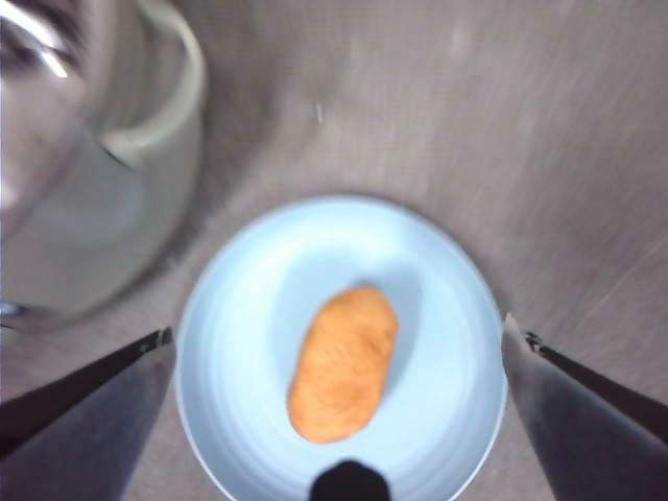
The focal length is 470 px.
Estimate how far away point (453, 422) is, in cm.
29.3
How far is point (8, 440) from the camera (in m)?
0.07
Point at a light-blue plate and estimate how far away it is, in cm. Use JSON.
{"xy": [241, 325], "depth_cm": 30.7}
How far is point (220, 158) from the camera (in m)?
0.34
